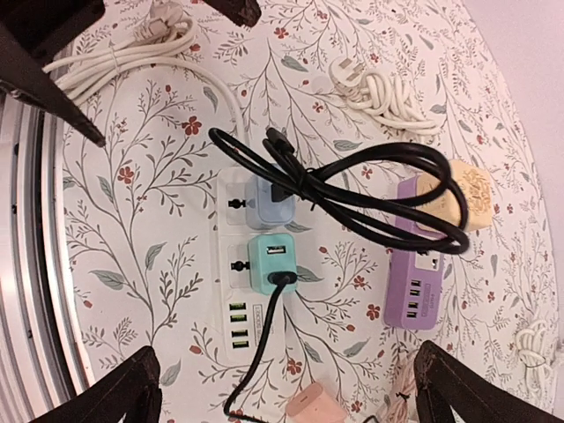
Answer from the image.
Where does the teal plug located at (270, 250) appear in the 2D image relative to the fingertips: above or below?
The teal plug located at (270, 250) appears above the fingertips in the 2D image.
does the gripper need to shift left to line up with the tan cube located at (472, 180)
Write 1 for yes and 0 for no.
0
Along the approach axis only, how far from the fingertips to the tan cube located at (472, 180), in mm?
That'd be 160 millimeters.
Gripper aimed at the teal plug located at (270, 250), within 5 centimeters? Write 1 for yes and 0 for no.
1
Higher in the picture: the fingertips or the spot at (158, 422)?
In the picture, the fingertips appear higher than the spot at (158, 422).
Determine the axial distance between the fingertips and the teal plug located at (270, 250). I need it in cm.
Approximately 10.4 centimeters.
